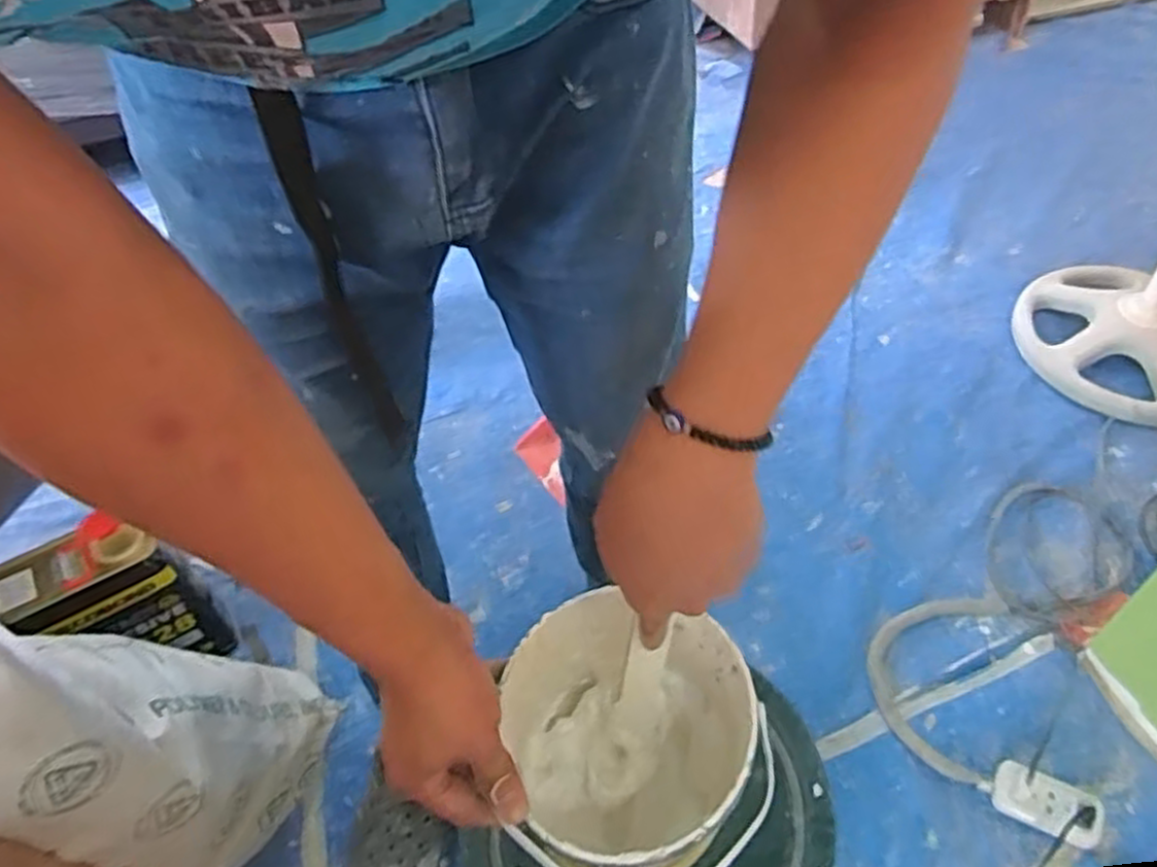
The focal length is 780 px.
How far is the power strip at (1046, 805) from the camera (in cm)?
93.3
